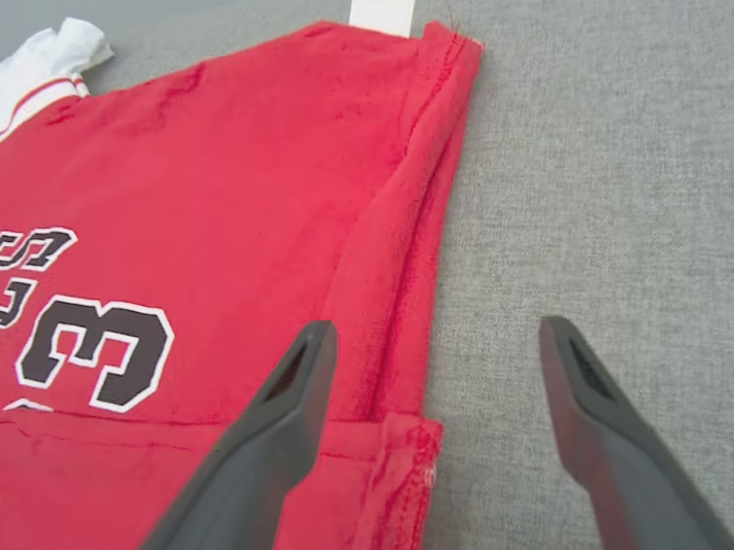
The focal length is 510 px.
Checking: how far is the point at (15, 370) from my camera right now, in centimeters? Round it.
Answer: Its depth is about 24 centimeters.
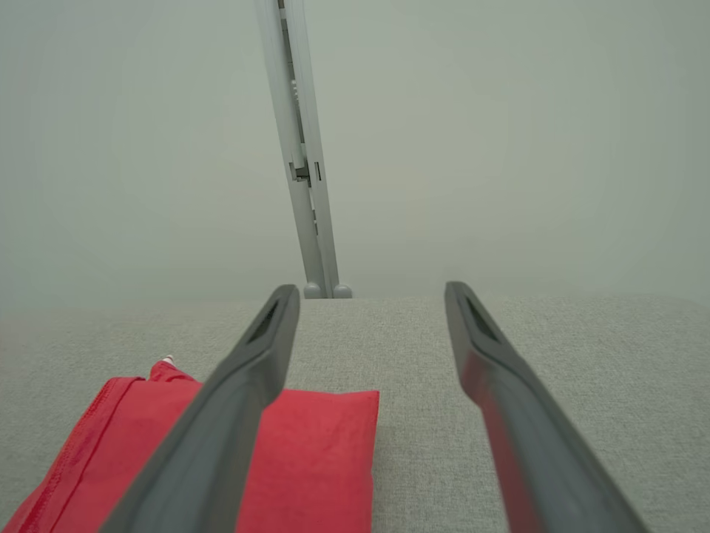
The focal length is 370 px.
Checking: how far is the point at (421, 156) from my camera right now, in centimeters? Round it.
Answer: Its depth is about 68 centimeters.
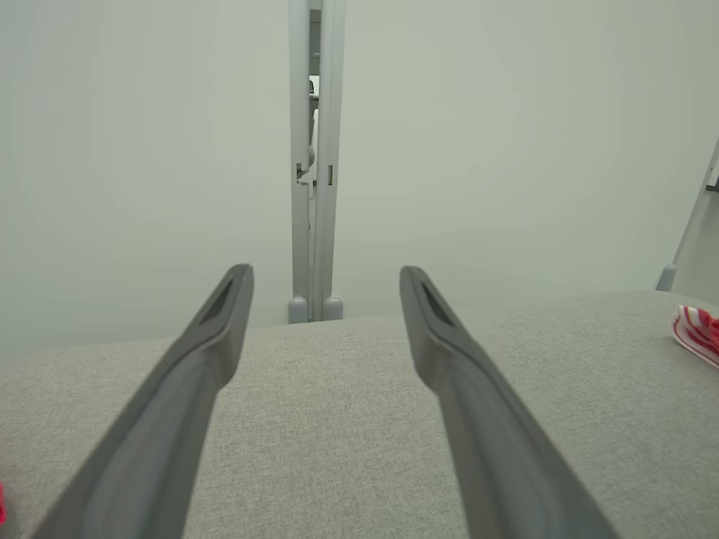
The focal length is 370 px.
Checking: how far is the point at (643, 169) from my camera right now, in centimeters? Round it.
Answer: Its depth is about 89 centimeters.
